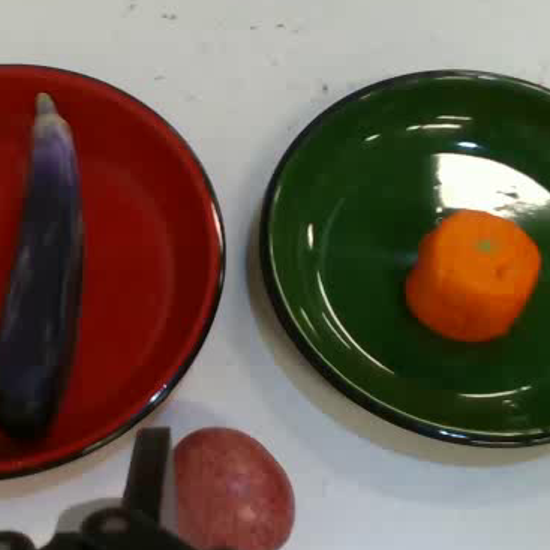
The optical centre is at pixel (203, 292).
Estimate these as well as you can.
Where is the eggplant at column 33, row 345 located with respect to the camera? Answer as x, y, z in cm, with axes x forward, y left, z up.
44.3, 8.3, -2.6
